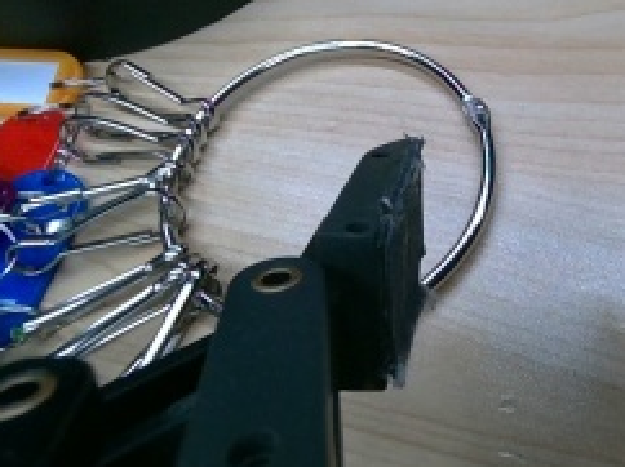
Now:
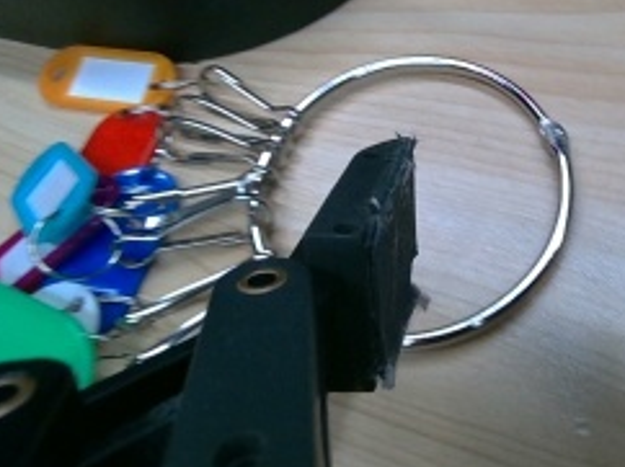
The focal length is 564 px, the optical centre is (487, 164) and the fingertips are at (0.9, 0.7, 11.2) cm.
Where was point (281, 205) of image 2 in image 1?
[194, 200]
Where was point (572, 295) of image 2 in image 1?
[496, 271]
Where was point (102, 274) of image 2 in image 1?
out of view
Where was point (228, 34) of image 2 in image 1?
[138, 28]
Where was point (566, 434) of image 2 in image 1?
[491, 413]
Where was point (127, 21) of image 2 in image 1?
[28, 19]
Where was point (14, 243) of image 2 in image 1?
out of view
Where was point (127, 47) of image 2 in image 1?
[29, 47]
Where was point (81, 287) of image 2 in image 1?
out of view
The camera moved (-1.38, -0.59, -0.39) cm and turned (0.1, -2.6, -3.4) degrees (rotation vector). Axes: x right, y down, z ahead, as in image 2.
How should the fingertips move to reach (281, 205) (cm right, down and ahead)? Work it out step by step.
Same point in image 1: (194, 200)
Lens distortion: small
Without the rotation = (194, 200) rotated by (-0.1, 2.6, 3.4) degrees = (224, 184)
Disparity in x = 224 − 281 = -57 px
Pixels from centre = 224 − 487 = -263 px
Depth = (focal length × move right − pixels from centre × move ahead) / disparity = (564 × (-1.38) − (-263) × (-0.39)) / (-57) = (-778.32 − 102.57) / (-57) = -880.89 / (-57) = 15.5 cm
Right of the camera = (x − centre x) × depth / focal length = (281 − 487) × 15.5 / 564 = -5.7 cm
Down from the camera = (y − centre y) × depth / focal length = (205 − 164) × 15.5 / 564 = 1.1 cm
From the fingertips = (right, down, depth) − fingertips = (-5.7, 1.1, 15.5) − (0.9, 0.7, 11.2) = (-6.6, 0.4, 4.3) cm
Between the fingers? no
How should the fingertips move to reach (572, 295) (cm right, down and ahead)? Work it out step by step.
Same point in image 1: (496, 271)
Lens distortion: small
Without the rotation = (496, 271) rotated by (-0.1, 2.6, 3.4) degrees = (515, 273)
Disparity in x = 515 − 572 = -57 px
Pixels from centre = 515 − 487 = 28 px
Depth = (focal length × move right − pixels from centre × move ahead) / disparity = (564 × (-1.38) − 28 × (-0.39)) / (-57) = (-778.32 − (-10.92)) / (-57) = -767.4 / (-57) = 13.5 cm
Right of the camera = (x − centre x) × depth / focal length = (572 − 487) × 13.5 / 564 = 2.0 cm
Down from the camera = (y − centre y) × depth / focal length = (295 − 164) × 13.5 / 564 = 3.1 cm
From the fingertips = (right, down, depth) − fingertips = (2.0, 3.1, 13.5) − (0.9, 0.7, 11.2) = (1.1, 2.4, 2.3) cm
Between the fingers? no
